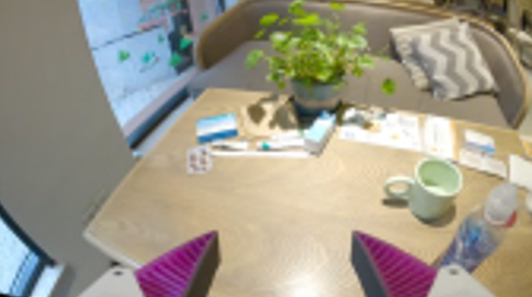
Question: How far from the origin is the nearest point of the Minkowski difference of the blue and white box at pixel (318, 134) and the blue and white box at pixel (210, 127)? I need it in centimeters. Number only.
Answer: 18

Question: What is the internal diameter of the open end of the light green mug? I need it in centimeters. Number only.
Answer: 9

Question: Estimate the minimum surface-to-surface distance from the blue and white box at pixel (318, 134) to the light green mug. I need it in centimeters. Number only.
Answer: 17

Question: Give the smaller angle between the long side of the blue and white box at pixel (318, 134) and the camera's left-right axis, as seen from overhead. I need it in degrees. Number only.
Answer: 60

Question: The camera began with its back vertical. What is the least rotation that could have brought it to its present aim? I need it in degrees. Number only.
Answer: 42

